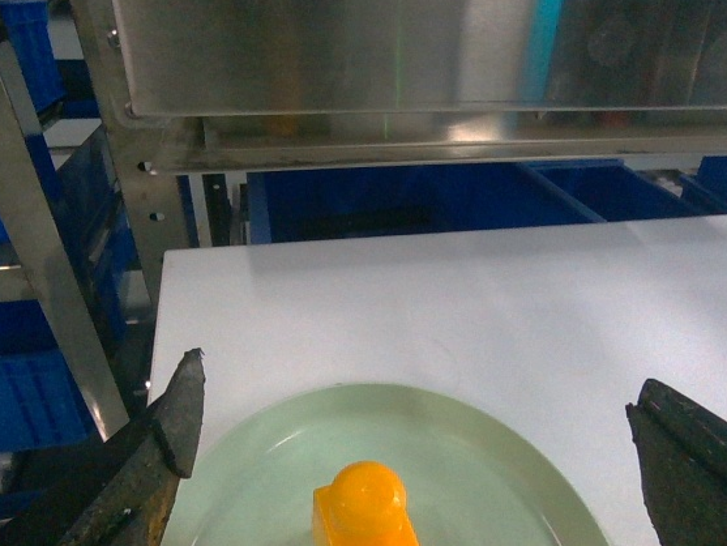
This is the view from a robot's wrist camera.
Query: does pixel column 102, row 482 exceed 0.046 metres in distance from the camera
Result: Yes.
